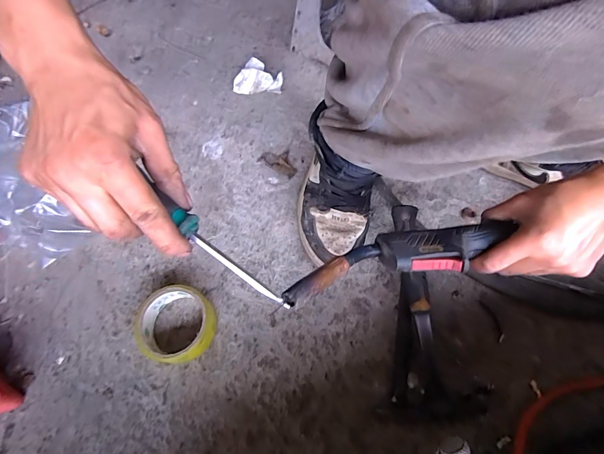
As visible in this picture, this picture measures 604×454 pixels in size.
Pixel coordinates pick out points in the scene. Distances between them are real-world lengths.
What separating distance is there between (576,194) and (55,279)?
25.81 inches

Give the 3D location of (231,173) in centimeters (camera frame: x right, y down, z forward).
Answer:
(-12.0, -9.1, 59.5)

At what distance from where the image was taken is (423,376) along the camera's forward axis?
44.6 centimetres

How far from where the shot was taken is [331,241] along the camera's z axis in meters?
0.492

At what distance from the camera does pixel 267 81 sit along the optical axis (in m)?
0.640

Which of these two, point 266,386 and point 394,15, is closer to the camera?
point 394,15

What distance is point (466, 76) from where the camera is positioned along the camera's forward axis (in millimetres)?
132

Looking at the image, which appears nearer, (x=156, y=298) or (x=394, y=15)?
(x=394, y=15)

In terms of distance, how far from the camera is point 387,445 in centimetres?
42.0

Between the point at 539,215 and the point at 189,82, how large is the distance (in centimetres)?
64.0

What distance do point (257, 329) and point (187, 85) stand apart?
495 millimetres

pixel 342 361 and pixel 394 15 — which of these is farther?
pixel 342 361

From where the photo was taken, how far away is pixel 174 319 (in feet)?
1.610

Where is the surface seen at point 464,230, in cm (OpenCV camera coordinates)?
(15.9, 0.3, 34.2)

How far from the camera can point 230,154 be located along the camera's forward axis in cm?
61.2

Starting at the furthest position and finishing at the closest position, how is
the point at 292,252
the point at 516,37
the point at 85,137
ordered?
the point at 292,252 > the point at 85,137 > the point at 516,37

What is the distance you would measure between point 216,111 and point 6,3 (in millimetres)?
449

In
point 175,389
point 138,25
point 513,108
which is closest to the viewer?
point 513,108

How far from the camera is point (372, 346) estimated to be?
0.470 m

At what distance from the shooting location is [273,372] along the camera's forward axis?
0.459m

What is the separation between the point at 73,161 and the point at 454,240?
0.311m

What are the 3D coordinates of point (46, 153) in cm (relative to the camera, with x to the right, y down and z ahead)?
(-15.7, -4.5, 21.4)

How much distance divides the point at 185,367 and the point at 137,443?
0.097m
